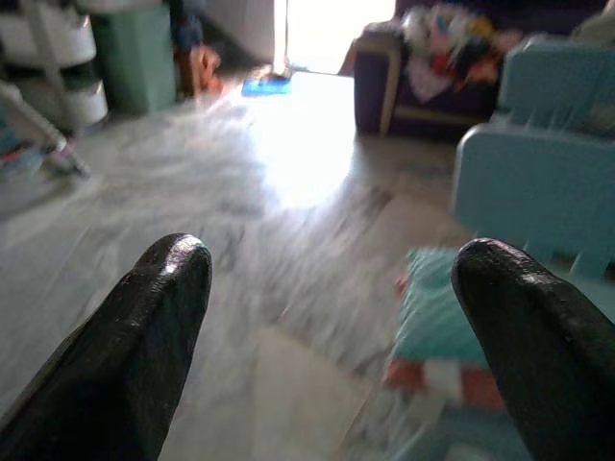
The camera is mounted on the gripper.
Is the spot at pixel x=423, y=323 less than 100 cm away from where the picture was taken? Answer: Yes
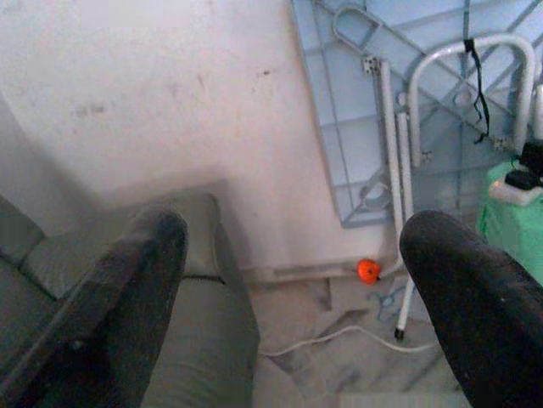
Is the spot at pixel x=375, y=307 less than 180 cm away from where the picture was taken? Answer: Yes
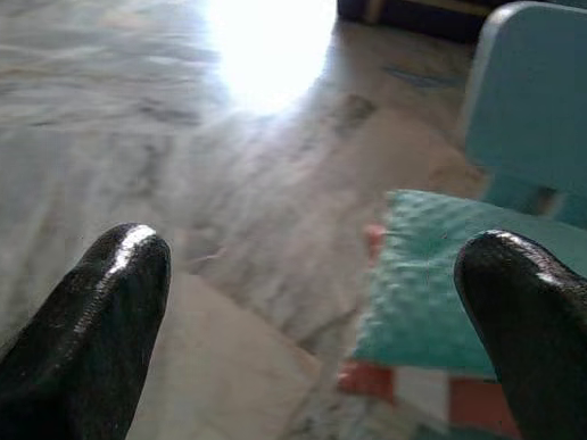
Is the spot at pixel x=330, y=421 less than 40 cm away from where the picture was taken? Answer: No
